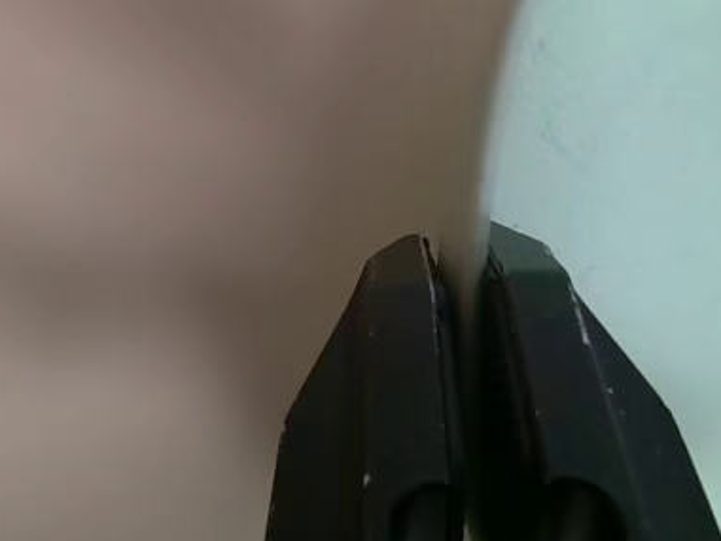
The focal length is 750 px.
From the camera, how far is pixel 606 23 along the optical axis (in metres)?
0.121

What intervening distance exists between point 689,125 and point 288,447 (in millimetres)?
102

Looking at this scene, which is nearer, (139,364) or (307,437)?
(307,437)

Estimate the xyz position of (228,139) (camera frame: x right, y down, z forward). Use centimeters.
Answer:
(-2.2, -2.2, 12.1)

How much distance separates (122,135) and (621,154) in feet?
0.266

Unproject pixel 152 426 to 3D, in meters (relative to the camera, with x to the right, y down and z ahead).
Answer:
(-0.030, 0.022, 0.109)

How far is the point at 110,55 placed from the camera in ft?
0.385

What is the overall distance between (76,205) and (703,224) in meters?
0.107

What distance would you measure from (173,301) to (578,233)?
6.4 cm

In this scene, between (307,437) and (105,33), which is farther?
(105,33)

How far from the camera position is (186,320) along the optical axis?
114 mm

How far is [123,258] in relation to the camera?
113 mm

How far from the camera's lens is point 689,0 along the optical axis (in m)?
0.131

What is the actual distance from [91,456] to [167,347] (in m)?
0.018

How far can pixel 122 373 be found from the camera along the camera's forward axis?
110 millimetres

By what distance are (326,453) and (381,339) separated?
11mm

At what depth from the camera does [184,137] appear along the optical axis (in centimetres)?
11.9

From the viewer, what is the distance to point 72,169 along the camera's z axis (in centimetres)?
11.3

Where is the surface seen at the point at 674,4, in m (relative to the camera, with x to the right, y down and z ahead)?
(0.057, -0.048, 0.129)

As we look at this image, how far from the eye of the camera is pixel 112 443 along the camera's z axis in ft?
0.349
